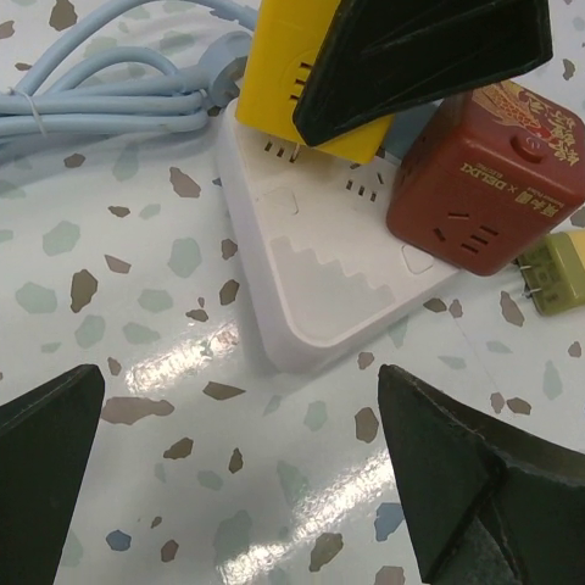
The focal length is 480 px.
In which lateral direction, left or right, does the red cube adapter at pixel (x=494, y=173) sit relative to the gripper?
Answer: Right, no doubt.
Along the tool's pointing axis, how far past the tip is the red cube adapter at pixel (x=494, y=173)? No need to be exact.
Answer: Roughly 6 cm ahead of the tips.
